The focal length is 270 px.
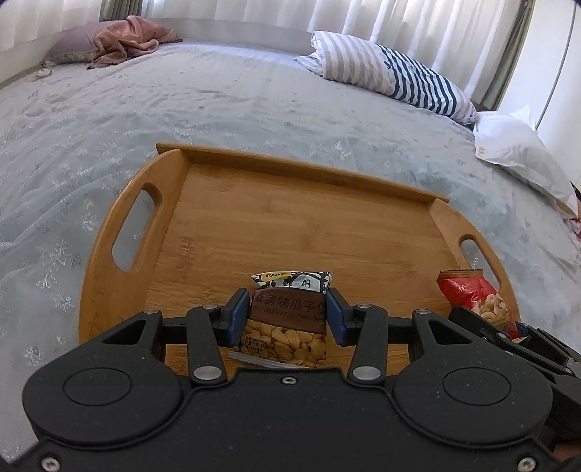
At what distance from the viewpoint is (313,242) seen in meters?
0.23

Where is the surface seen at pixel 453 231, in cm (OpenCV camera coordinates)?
(19.9, 0.2, 29.0)

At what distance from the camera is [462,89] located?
133.6cm

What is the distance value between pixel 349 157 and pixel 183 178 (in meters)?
0.24

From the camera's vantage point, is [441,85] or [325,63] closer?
[325,63]

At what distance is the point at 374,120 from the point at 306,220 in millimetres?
504

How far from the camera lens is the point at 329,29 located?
46.10 inches

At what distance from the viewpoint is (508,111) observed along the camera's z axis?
112.2 cm

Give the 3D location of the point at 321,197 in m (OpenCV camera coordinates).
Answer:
(0.033, -0.033, 0.282)

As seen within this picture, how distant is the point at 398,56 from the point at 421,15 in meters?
0.45

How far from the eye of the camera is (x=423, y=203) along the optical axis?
1.095ft

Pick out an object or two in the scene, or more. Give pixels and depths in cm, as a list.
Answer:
- wooden tray [298,225]: 24.3 cm
- bed [254,109]: 45.0 cm
- sunflower seed packet [289,323]: 14.0 cm

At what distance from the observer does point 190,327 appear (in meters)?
0.08

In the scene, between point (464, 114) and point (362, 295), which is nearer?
point (362, 295)

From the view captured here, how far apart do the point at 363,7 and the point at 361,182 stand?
141.5 centimetres

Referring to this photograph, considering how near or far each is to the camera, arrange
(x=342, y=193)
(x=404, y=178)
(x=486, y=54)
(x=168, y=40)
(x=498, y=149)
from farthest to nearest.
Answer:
(x=486, y=54)
(x=168, y=40)
(x=498, y=149)
(x=404, y=178)
(x=342, y=193)

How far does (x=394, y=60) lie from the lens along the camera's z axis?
100.8cm

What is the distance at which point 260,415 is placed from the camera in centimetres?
4.6
